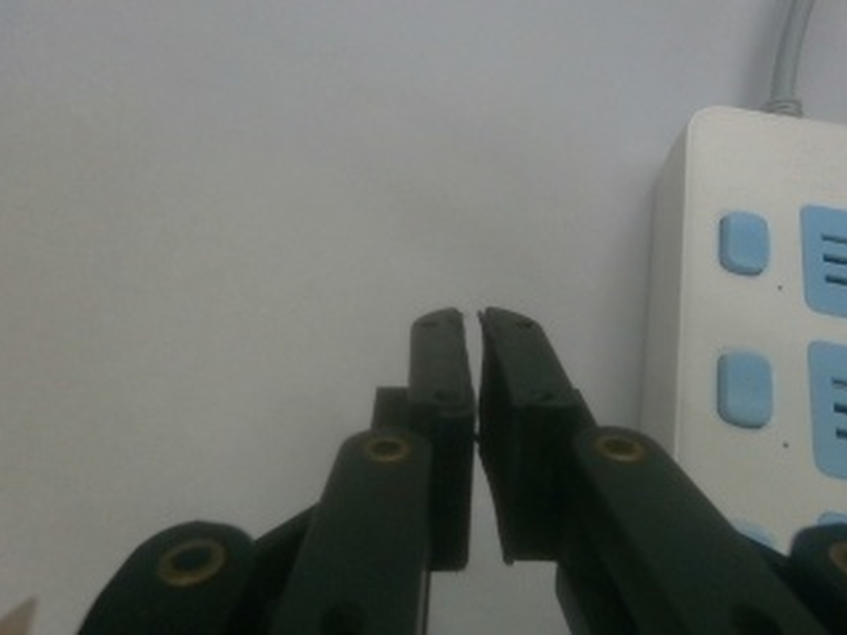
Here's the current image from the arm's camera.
Width of the small blue button located at (745,247) greater than 3.1 cm?
A) Yes
B) No
Answer:
B) No
At what distance from the camera does the power strip appear?
A) 8.0 cm
B) 23.4 cm
C) 39.9 cm
D) 13.7 cm
Answer:
D) 13.7 cm
How far off is the small blue button located at (745,247) from whoever took this picture?
A) 15.3 cm
B) 33.0 cm
C) 48.4 cm
D) 22.4 cm
Answer:
A) 15.3 cm
